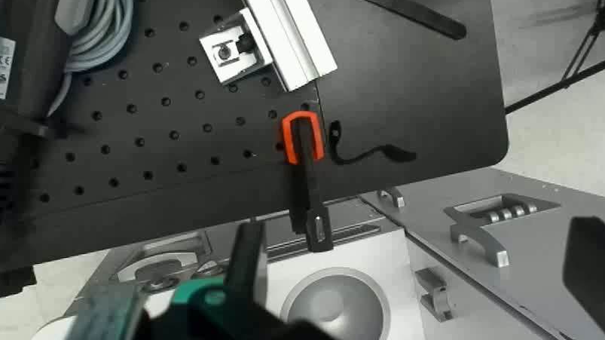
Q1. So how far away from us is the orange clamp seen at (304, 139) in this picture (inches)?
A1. 16.8 inches

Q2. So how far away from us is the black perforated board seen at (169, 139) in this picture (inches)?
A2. 16.8 inches

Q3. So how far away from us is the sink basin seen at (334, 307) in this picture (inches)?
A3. 31.7 inches

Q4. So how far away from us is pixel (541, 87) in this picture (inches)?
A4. 49.9 inches

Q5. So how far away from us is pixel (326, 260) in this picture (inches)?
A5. 29.9 inches

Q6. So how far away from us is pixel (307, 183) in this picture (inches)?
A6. 16.5 inches

